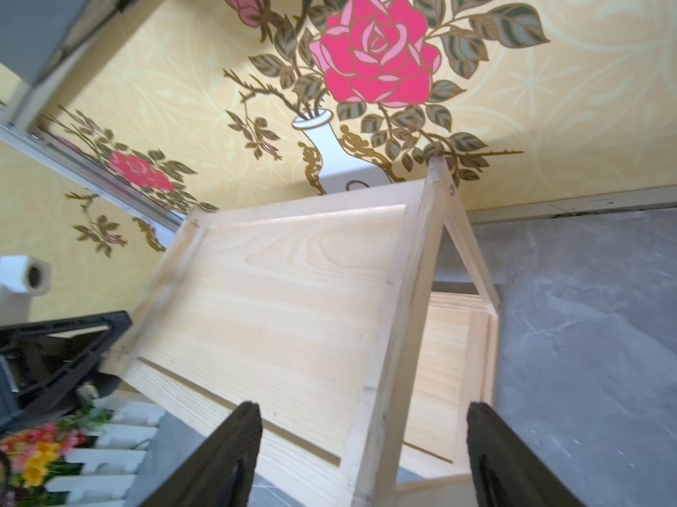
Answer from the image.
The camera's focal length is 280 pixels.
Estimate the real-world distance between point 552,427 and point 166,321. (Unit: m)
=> roughly 0.383 m
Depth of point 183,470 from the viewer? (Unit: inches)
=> 2.7 in, roughly.
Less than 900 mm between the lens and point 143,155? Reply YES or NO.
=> YES
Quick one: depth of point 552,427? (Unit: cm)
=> I'd say 25.1 cm.
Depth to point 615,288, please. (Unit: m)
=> The camera is 0.273 m from point 615,288.
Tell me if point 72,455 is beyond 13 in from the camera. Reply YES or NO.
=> YES
